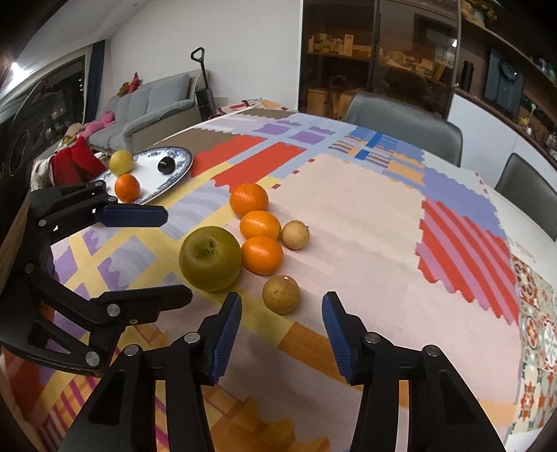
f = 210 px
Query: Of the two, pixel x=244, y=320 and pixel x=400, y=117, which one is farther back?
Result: Pixel x=400, y=117.
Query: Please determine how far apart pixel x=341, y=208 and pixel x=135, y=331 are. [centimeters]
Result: 24.8 cm.
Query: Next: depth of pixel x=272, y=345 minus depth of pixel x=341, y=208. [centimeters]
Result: -10.7 cm.
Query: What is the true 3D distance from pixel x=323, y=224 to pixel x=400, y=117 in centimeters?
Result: 50.6 cm.
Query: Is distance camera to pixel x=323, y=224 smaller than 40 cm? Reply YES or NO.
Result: YES.
